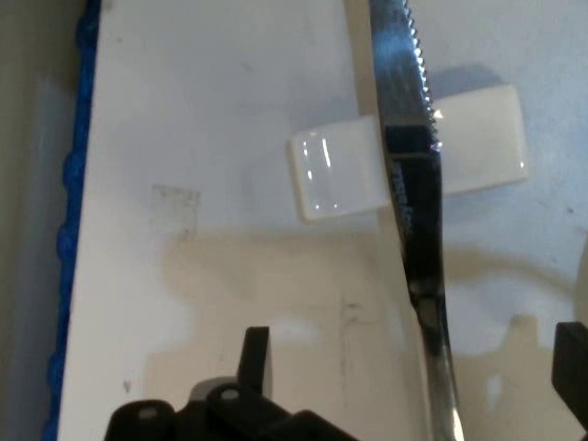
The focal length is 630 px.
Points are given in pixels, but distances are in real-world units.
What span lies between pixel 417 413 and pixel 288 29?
0.144 meters

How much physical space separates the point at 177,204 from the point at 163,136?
2.6cm

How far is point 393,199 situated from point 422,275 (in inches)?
1.07

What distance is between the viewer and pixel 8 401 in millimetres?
524

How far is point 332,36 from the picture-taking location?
229mm

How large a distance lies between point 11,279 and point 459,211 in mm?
417

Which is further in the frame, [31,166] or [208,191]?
[31,166]

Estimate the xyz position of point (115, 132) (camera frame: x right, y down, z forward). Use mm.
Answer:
(-68, -34, 244)

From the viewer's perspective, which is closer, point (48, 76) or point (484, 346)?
point (484, 346)

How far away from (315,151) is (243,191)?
3.5 cm

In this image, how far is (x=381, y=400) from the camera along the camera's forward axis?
0.227 meters

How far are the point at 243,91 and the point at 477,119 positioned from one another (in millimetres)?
84

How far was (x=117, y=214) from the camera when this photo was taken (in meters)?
0.244

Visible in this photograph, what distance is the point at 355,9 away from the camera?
228 mm

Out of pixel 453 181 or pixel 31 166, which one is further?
pixel 31 166

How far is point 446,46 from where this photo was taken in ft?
0.729

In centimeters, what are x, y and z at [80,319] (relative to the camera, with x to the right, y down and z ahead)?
(-8.3, 3.8, 24.7)

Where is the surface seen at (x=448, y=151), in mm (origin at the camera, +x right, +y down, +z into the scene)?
(50, -23, 208)

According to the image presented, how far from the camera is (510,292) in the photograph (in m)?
0.219

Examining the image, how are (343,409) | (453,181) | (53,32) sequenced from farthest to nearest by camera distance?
(53,32) > (343,409) > (453,181)

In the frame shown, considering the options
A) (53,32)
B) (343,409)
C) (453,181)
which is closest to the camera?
(453,181)

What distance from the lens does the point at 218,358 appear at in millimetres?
238

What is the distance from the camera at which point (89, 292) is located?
247 mm
